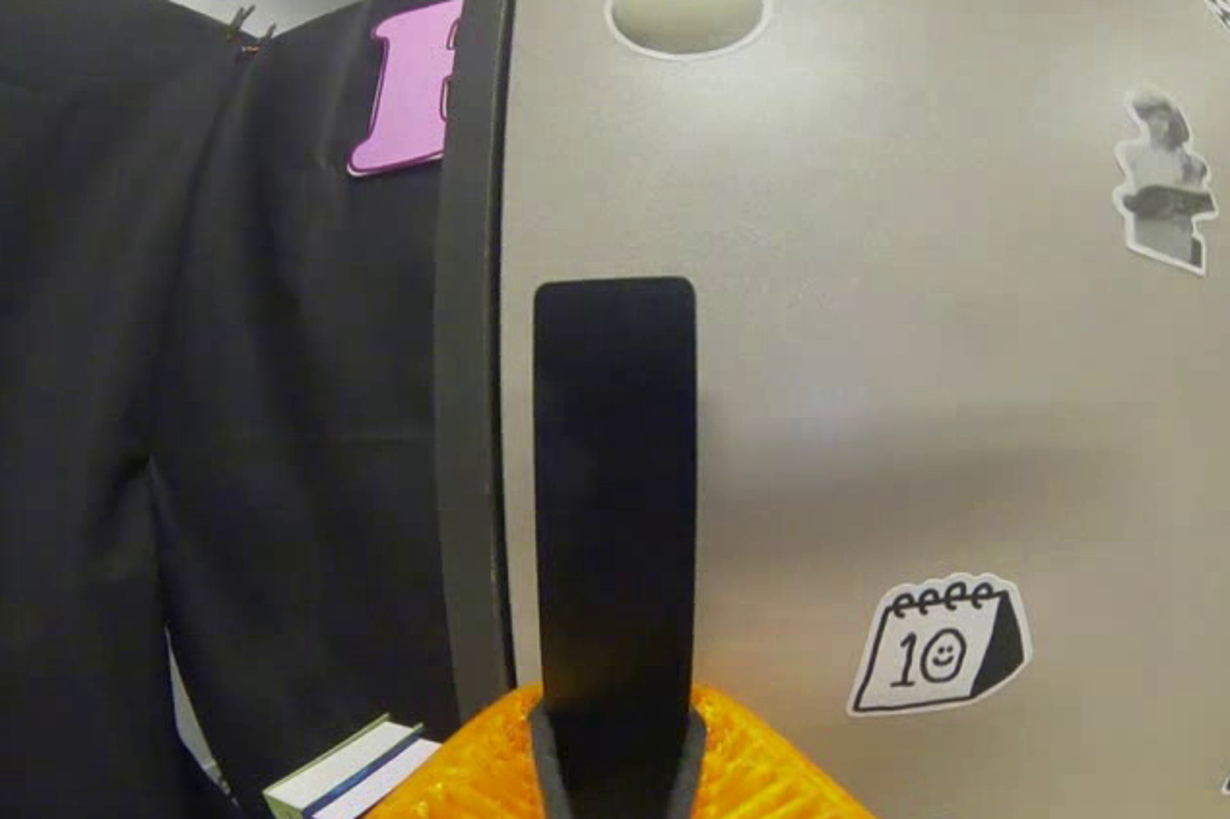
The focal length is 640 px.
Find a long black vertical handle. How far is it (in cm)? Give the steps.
Location: (610, 350)
Edges: (538, 565), (693, 565)
Apparent size = 693 - 538 = 155 px
Real size ≈ 2.8 cm
Depth = focal length × real size / apparent size = 640 × 2.8 / 155 = 11.6 cm
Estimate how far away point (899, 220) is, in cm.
13.0
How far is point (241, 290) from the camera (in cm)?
75.1
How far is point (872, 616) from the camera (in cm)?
13.4
